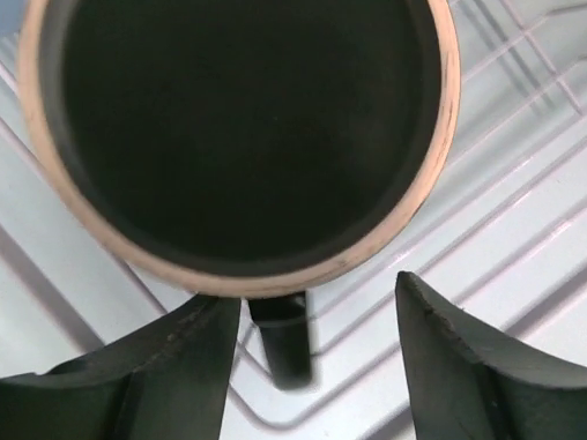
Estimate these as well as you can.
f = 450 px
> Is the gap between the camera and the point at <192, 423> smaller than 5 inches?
Yes.
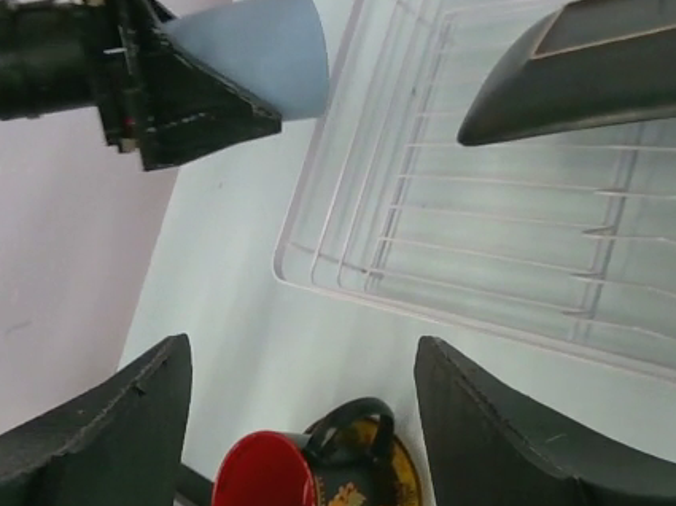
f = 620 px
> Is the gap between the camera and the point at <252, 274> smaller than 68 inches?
Yes.
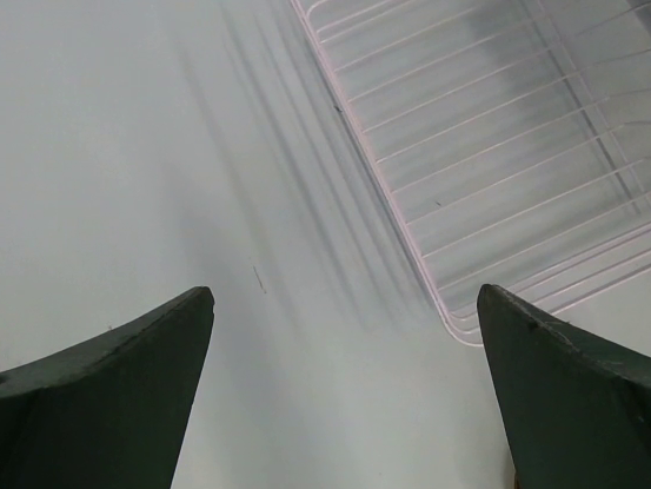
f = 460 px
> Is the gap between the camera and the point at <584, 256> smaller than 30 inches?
Yes.
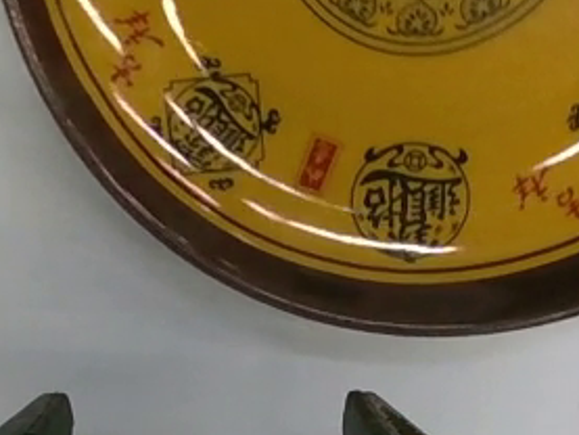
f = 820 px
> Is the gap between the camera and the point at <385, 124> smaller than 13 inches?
Yes.
